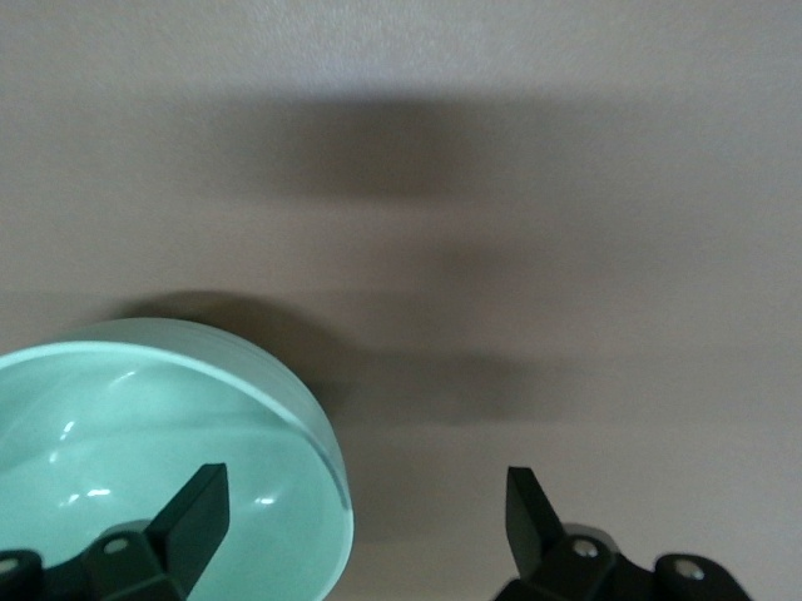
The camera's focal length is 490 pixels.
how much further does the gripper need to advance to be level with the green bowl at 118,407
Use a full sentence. The forward offset of the green bowl at 118,407 from the gripper's fingertips along the approach axis is 2.9 centimetres.
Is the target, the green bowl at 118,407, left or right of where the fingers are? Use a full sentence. With respect to the fingers, the green bowl at 118,407 is located on the left.
